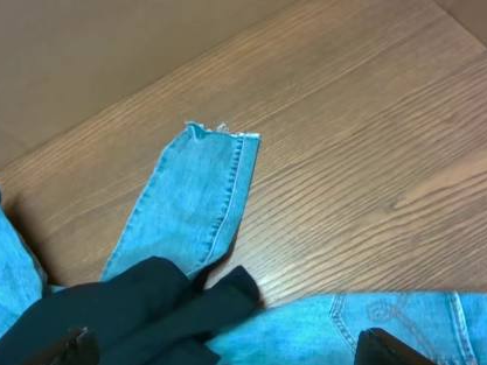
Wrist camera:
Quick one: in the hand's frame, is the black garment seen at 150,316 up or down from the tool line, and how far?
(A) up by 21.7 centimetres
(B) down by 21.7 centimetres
(B)
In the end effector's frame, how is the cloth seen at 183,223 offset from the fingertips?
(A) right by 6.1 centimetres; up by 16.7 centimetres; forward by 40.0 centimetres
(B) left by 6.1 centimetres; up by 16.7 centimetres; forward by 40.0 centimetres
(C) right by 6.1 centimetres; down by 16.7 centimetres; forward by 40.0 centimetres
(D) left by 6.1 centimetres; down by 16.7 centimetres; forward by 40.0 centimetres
(D)
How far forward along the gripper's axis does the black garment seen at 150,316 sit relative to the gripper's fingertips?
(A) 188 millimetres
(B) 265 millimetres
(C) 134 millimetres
(B)
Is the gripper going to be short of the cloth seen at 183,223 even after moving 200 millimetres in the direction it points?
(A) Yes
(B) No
(A)
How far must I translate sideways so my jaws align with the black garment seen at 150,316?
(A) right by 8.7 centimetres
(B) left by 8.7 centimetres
(B)
